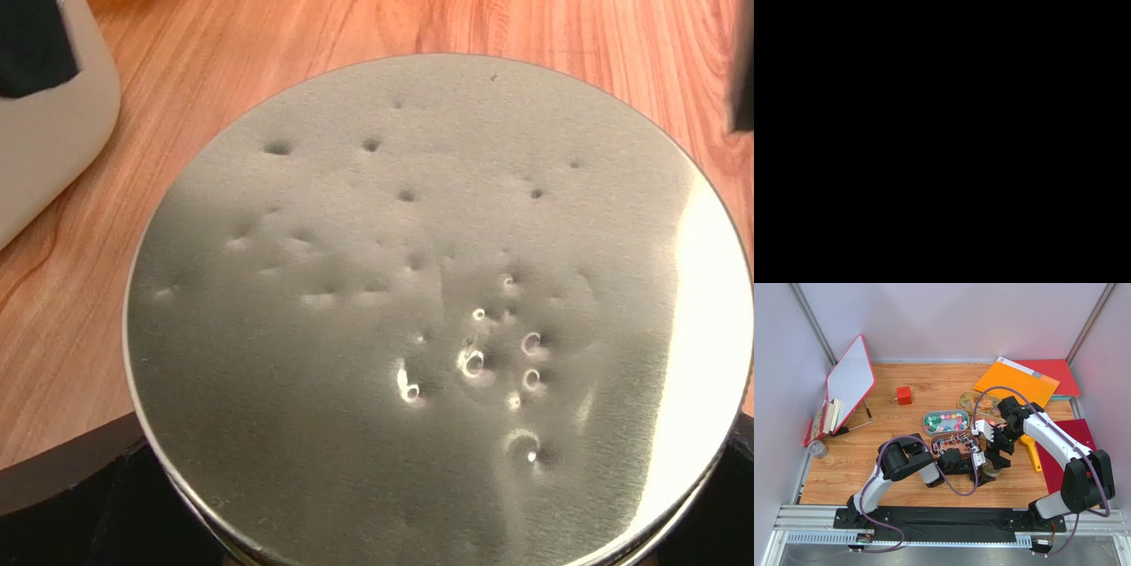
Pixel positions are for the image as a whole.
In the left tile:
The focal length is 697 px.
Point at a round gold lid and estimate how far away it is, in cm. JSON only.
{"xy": [441, 317], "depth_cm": 8.5}
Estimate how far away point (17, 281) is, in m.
0.169
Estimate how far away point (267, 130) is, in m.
0.101
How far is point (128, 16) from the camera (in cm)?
22.3
